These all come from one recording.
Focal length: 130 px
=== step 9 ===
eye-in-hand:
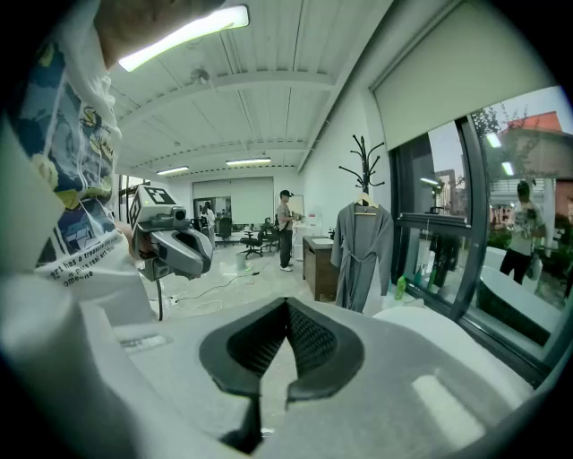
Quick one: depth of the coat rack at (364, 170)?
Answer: 0.89 m
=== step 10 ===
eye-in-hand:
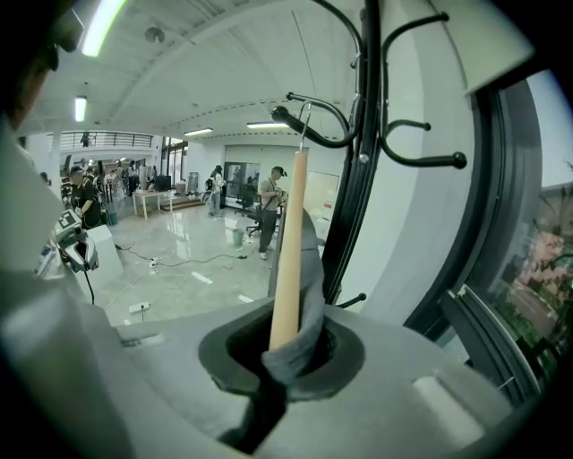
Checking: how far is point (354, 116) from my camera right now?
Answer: 0.15 m
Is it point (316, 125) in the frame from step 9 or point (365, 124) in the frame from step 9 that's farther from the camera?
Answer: Point (316, 125) in the frame from step 9
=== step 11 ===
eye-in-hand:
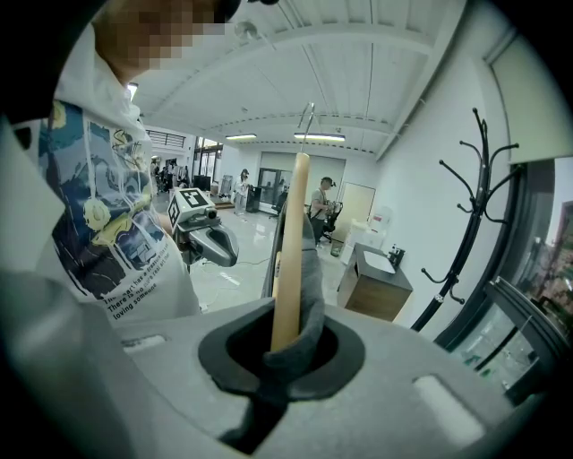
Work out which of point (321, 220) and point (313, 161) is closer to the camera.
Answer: Point (321, 220)
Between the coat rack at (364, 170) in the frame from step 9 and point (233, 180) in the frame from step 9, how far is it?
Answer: 4.74 m
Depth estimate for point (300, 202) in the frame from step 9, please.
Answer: 4.75 m
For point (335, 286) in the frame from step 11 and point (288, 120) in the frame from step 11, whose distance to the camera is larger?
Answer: Point (288, 120) in the frame from step 11
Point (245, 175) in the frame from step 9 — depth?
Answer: 4.57 m
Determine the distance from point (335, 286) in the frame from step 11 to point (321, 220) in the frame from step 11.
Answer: 1.22 m
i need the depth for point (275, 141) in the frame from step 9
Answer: 3.02 m
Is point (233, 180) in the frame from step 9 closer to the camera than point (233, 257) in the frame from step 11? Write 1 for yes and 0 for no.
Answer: 0
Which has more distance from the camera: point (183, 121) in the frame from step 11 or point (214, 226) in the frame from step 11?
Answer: Point (183, 121) in the frame from step 11
